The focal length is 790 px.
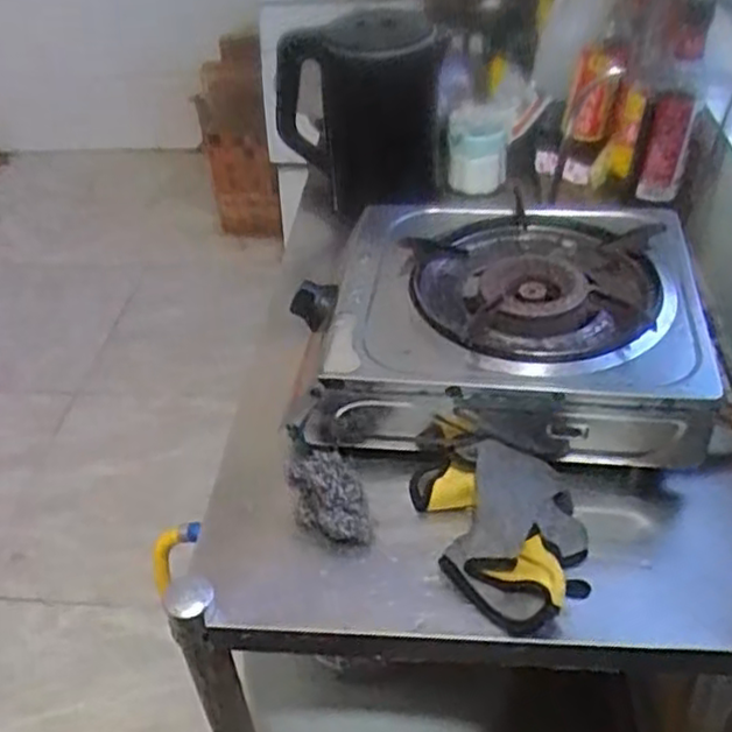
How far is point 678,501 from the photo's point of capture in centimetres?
69.4

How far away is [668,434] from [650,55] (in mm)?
508

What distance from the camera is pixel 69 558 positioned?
61.16 inches

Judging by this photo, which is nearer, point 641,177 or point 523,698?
point 523,698

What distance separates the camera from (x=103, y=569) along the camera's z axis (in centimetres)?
154.5

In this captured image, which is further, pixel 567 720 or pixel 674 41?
pixel 674 41

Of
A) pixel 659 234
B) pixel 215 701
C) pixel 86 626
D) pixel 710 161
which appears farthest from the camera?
pixel 86 626

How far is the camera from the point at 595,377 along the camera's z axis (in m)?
0.65

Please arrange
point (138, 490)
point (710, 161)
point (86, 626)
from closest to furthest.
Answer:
point (710, 161) → point (86, 626) → point (138, 490)

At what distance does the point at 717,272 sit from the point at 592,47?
1.098ft

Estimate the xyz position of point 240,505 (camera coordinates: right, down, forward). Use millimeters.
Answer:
(-108, 120, 686)

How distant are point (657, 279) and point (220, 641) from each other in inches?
19.21

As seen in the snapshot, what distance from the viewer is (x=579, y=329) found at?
2.341 ft

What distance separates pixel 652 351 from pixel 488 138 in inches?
18.53

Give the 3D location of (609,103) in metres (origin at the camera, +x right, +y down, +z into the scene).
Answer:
(0.322, -0.348, 1.052)

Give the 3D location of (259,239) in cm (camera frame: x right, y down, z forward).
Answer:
(-32.0, -37.9, 237.4)

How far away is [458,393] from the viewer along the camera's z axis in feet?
2.14

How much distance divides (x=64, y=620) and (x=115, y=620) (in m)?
0.10

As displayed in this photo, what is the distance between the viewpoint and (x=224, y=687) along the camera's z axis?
0.65 meters

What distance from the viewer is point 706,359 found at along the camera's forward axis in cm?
64.7

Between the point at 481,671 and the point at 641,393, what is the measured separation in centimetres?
36.4

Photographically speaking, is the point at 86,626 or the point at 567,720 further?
the point at 86,626

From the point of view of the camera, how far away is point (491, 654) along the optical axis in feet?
1.95
